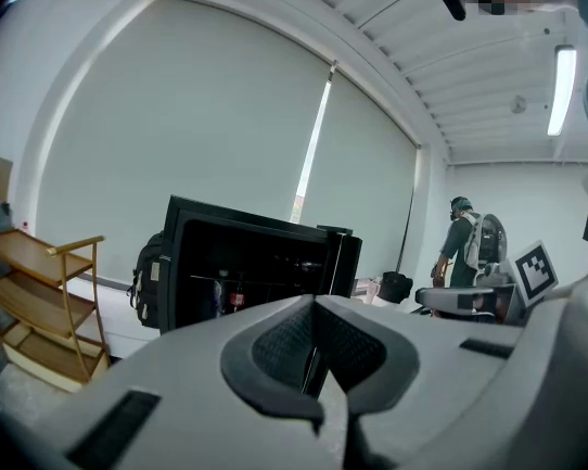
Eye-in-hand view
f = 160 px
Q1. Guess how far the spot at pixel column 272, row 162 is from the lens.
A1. Around 1021 mm

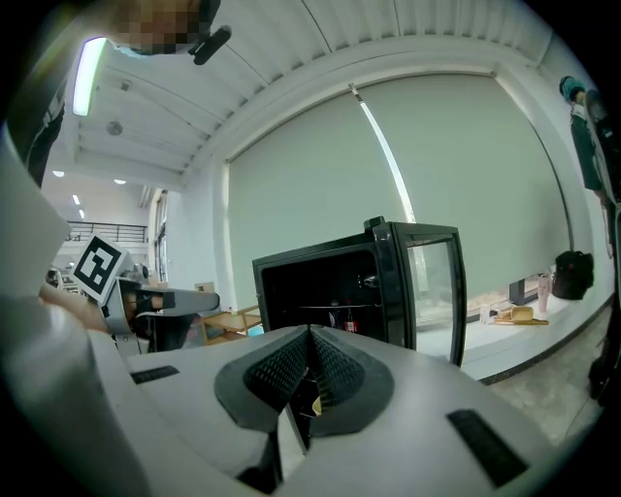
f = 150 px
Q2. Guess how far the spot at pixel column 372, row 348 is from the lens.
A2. Around 72 mm

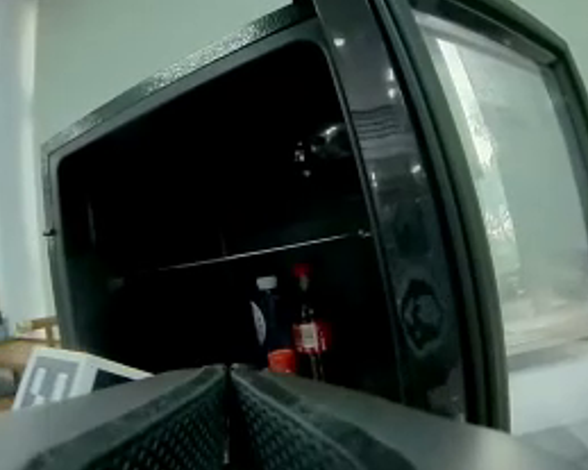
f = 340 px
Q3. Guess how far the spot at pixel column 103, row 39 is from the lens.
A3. Around 1167 mm

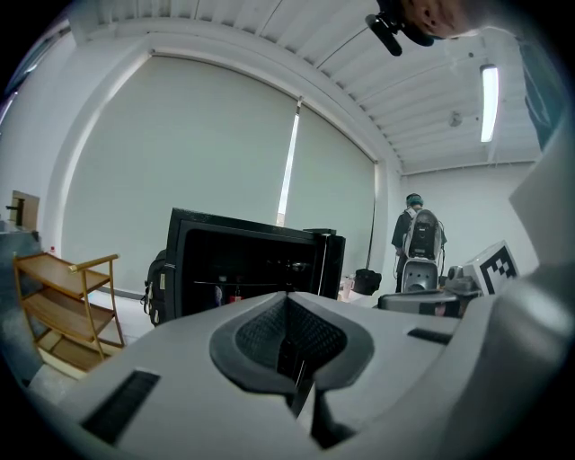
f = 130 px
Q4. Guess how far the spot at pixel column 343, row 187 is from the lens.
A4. Around 1613 mm

